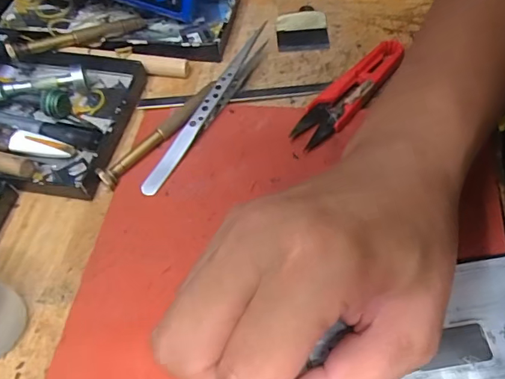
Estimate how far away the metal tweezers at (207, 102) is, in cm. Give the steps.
Opposite edges: (266, 23), (142, 194)
Physical span across the view ~ 12.6 cm
Apparent span = sqrt((266 - 142)**2 + (194 - 23)**2) = 211 px
Focal length ~ 460 px
Distance from the camera = focal length * physical span / apparent span = 460 * 12.6 / 211 = 27.5 cm
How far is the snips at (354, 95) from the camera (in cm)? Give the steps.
Opposite edges: (403, 46), (304, 148)
Physical span across the view ~ 8.6 cm
Apparent span = sqrt((403 - 304)**2 + (148 - 46)**2) = 142 px
Distance from the camera = focal length * physical span / apparent span = 460 * 8.6 / 142 = 27.9 cm
